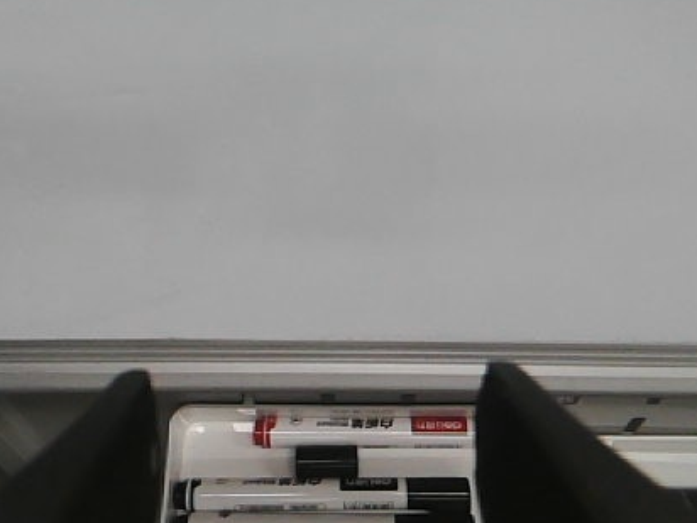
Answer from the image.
point (518, 9) camera distance: 23.0 cm.
point (92, 515) depth from viewpoint: 8.5 cm.
distance camera to point (613, 425): 44.5 cm.
